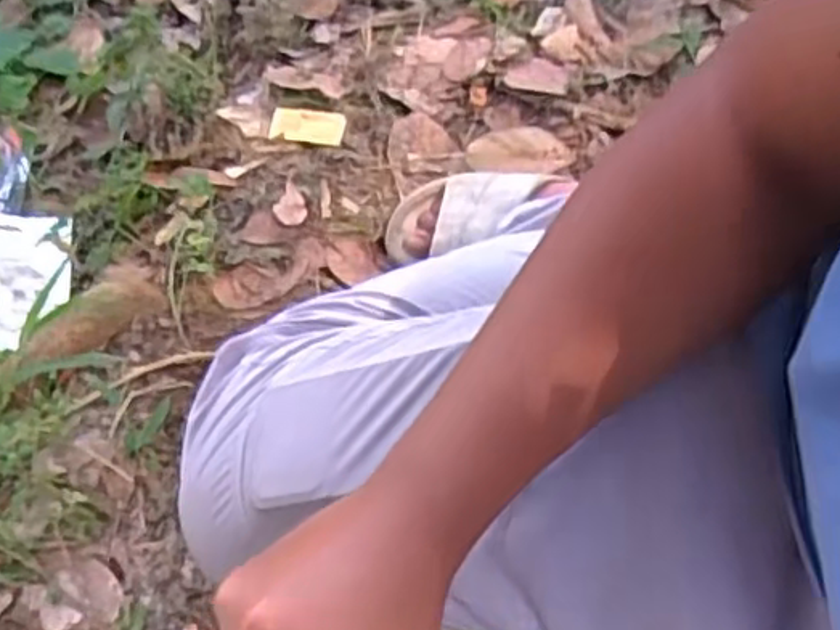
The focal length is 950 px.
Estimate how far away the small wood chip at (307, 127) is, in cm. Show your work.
Opposite edges: (270, 121), (345, 131)
Real size ≈ 8.5 cm
Apparent size = √((345 - 270)² + (131 - 121)²) = 76 px
Distance = focal length · real size / apparent size = 950 · 8.5 / 76 = 106.2 cm
